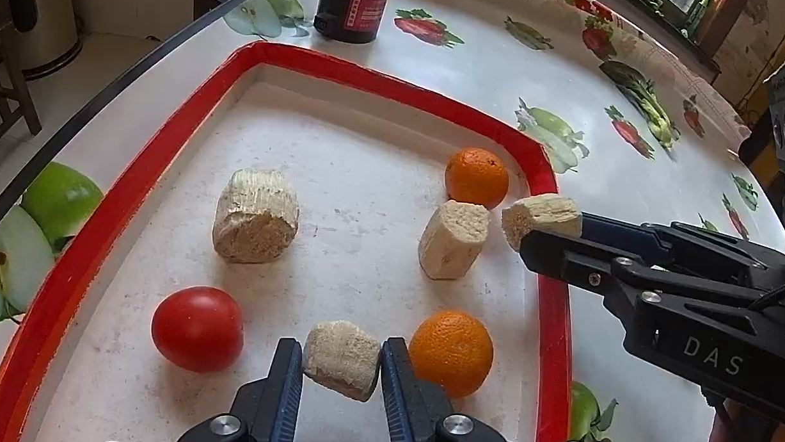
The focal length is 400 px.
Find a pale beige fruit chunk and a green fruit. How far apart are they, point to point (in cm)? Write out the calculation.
Pale beige fruit chunk: pixel (258, 207), depth ≈ 15.1 cm
Green fruit: pixel (63, 196), depth ≈ 15.4 cm
Gap across the image ≈ 10.0 cm
Depth gap = 15.4 − 15.1 = 0.3 cm
Straight-line distance = √(gap across the image² + depth gap²) = √(10.0² + 0.3²) = 10.0 cm
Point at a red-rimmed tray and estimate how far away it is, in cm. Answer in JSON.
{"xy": [38, 337], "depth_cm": 11.1}
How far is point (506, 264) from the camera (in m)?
0.204
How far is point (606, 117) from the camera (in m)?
0.359
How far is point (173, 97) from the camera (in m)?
0.207
